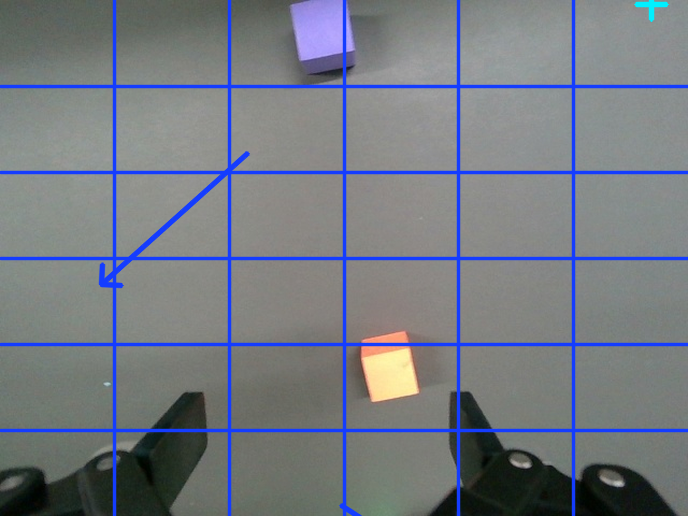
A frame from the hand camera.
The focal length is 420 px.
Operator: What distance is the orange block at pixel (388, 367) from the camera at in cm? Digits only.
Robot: 52.1
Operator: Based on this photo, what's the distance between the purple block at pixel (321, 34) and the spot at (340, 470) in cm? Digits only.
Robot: 58.3
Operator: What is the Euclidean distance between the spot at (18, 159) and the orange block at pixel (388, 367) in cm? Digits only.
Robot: 56.3
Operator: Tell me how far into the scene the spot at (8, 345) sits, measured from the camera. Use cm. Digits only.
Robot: 60.1
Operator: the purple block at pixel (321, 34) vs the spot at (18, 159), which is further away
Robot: spot at (18, 159)
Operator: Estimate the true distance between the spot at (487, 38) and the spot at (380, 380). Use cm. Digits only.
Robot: 44.2
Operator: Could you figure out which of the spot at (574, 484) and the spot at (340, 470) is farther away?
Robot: spot at (340, 470)
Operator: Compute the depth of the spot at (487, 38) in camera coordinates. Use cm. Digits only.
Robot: 50.4
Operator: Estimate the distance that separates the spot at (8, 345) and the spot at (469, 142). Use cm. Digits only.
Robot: 70.9
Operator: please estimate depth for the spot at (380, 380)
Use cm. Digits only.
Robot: 52.4
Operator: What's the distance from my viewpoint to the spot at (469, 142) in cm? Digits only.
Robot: 52.6
